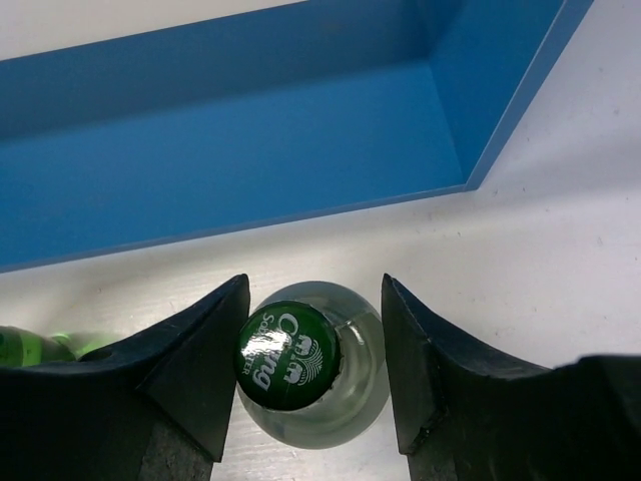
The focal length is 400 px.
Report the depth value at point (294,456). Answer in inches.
~9.4 in
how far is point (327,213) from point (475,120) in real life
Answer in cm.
~11.5 cm
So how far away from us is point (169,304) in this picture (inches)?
~10.9 in
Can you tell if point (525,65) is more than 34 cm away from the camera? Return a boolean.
false
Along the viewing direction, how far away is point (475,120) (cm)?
~23.7 cm
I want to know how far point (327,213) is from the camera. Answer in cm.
~28.6 cm
